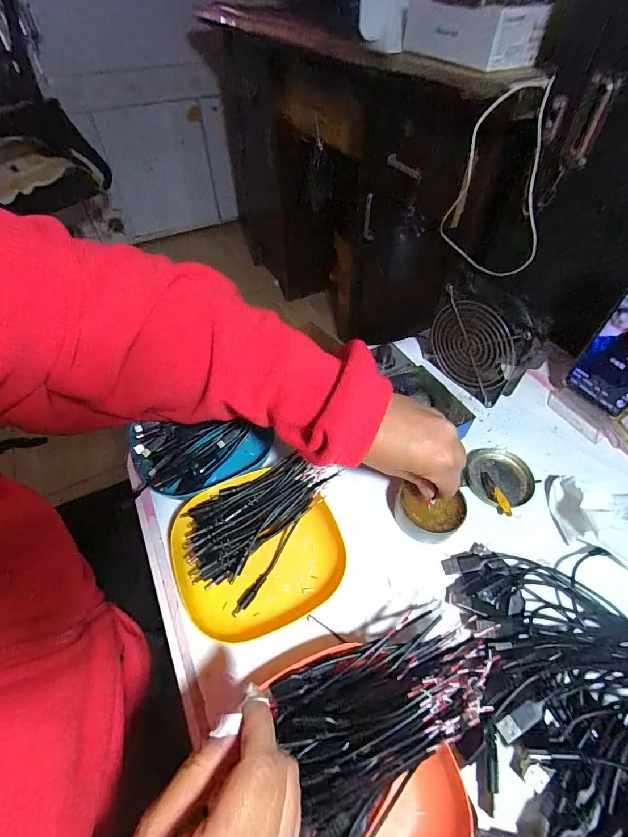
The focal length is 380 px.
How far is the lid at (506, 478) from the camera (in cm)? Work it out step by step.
Edges: (463, 478), (535, 479)
Physical span ≈ 7.6 cm
Apparent span = √((535 − 463)² + (479 − 478)²) = 72 px
Depth = focal length × physical span / apparent span = 380 × 7.6 / 72 = 40.1 cm
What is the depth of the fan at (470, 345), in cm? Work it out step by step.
Edges: (437, 307), (528, 368)
Physical span ≈ 13.4 cm
Apparent span = √((528 − 437)² + (368 − 307)²) = 110 px
Depth = focal length × physical span / apparent span = 380 × 13.4 / 110 = 46.3 cm
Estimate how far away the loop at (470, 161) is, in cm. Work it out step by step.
Edges: (515, 84), (495, 278)
Physical span ≈ 26.4 cm
Apparent span = √((515 − 495)² + (278 − 84)²) = 195 px
Depth = focal length × physical span / apparent span = 380 × 26.4 / 195 = 51.4 cm
